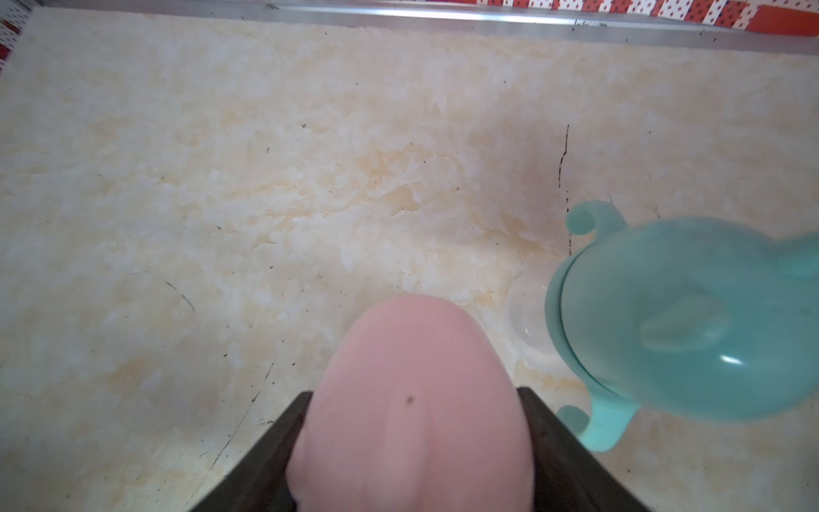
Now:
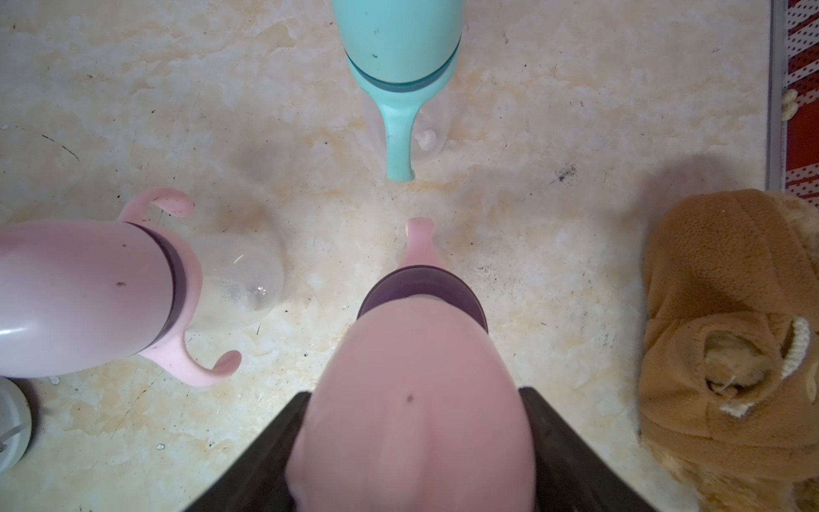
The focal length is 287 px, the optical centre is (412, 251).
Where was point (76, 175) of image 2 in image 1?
[189, 327]
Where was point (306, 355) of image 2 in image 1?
out of view
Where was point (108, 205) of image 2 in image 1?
[213, 365]
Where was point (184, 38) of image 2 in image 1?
[310, 195]
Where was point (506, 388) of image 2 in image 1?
on the gripper
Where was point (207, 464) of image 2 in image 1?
out of view
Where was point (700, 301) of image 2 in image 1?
out of view
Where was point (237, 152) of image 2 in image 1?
[350, 319]
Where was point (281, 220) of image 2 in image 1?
hidden
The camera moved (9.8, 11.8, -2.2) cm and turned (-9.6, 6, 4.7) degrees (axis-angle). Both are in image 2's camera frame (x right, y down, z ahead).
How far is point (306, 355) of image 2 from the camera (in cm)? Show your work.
Match in image 1: out of view, so can't triangulate
Depth ~ 28.4 cm
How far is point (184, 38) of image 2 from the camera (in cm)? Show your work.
Match in image 1: (310, 195)
Lens distortion: small, but non-square pixels can throw off triangulation
Depth ~ 30.9 cm
